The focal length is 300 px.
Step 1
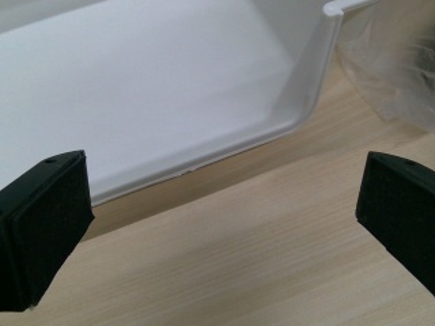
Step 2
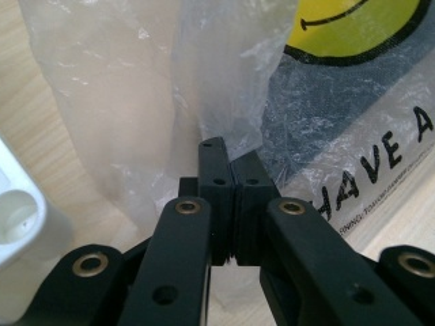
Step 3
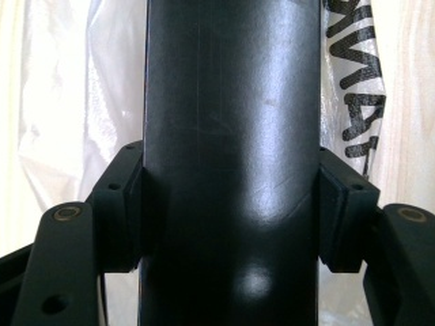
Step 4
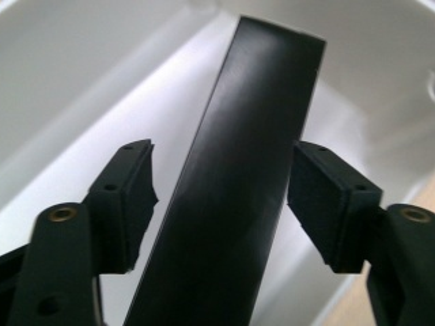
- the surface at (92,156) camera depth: 19.1 centimeters
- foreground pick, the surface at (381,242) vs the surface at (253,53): the surface at (381,242)
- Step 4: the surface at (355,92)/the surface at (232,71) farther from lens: the surface at (355,92)
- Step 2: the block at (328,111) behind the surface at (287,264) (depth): 6.0 centimeters
